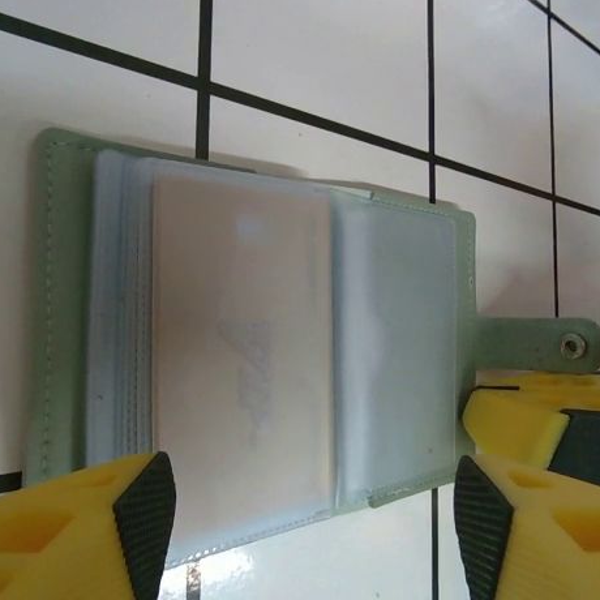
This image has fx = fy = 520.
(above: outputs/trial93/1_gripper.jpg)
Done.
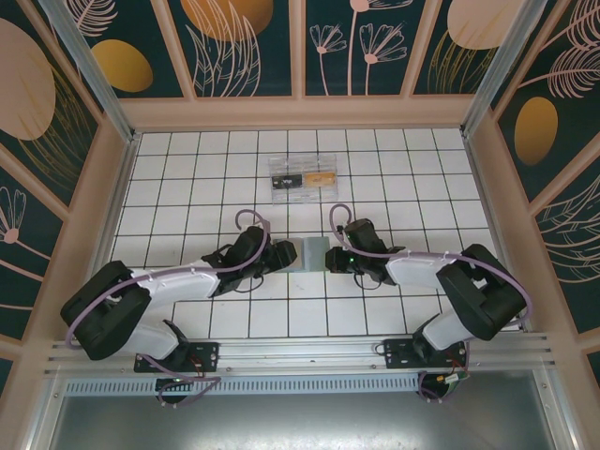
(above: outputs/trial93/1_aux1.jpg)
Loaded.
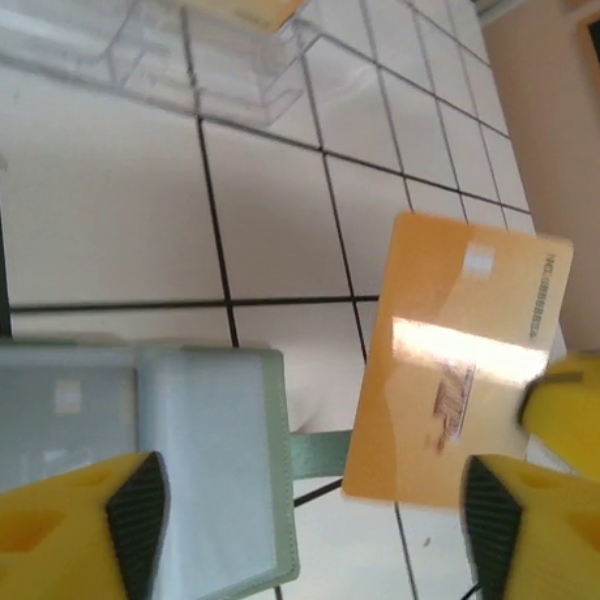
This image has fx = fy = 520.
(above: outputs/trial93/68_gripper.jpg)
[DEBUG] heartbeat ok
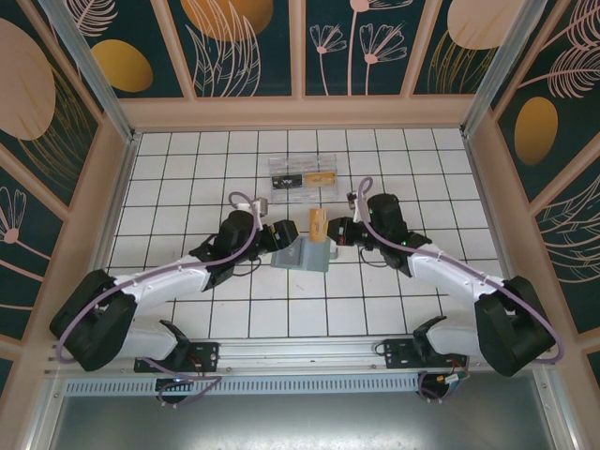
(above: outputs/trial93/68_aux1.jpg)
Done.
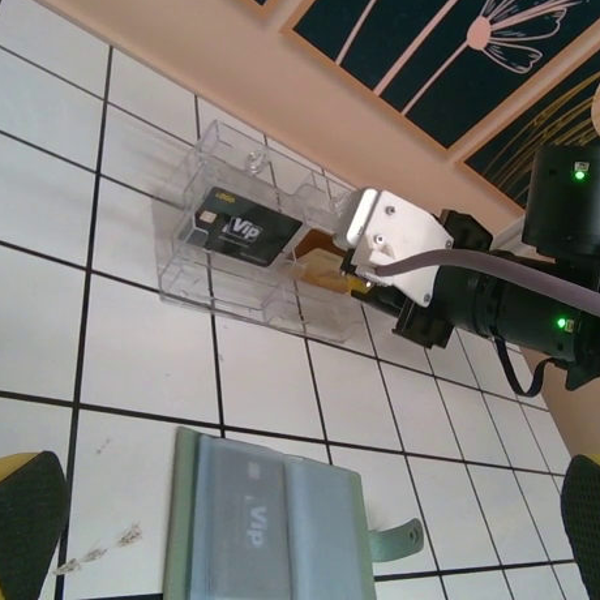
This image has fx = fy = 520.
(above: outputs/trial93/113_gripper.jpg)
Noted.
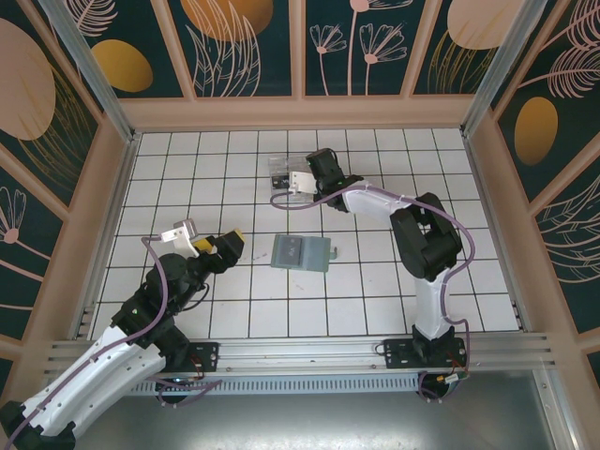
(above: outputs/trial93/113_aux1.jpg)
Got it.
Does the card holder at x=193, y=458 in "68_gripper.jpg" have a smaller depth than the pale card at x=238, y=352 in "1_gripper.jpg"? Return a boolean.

False

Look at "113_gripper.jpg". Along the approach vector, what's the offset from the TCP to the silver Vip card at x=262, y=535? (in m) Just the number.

0.146

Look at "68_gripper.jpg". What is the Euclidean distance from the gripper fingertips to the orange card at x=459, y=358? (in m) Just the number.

0.071

